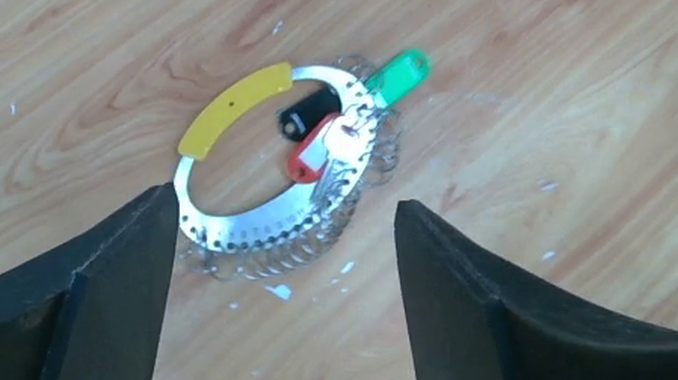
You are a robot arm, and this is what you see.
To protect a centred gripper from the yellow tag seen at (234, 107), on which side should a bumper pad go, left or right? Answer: left
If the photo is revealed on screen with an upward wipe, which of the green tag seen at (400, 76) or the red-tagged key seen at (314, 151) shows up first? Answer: the red-tagged key
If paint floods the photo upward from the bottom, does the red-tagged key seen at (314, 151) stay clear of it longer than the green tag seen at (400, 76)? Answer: no
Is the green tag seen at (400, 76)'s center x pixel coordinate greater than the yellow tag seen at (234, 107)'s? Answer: yes
